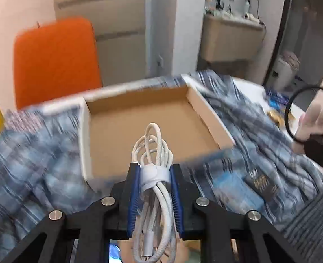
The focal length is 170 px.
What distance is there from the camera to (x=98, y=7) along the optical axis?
0.715 m

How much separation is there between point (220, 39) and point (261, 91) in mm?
1009

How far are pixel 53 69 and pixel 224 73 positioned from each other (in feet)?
6.970

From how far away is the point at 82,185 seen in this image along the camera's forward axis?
9.66 inches

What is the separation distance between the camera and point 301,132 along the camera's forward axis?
170 mm

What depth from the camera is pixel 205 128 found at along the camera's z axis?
34.7 centimetres

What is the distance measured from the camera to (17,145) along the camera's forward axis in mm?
241

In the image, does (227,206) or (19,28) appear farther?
(19,28)

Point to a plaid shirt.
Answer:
(12, 175)

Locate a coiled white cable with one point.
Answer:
(153, 206)

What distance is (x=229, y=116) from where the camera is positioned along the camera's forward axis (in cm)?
35.8

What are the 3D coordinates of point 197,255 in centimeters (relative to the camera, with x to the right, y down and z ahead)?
(4.5, 15.1, 16.8)

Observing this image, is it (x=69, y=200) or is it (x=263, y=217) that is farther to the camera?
(x=69, y=200)

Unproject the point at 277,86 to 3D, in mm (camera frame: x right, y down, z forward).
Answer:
(1644, -606, 1997)

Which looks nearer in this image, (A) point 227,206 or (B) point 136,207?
(B) point 136,207

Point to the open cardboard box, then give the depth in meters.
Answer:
(120, 123), 0.337 meters

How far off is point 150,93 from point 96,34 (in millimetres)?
733

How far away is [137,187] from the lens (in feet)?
0.320

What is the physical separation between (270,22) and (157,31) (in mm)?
1286

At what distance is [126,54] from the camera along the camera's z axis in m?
0.994
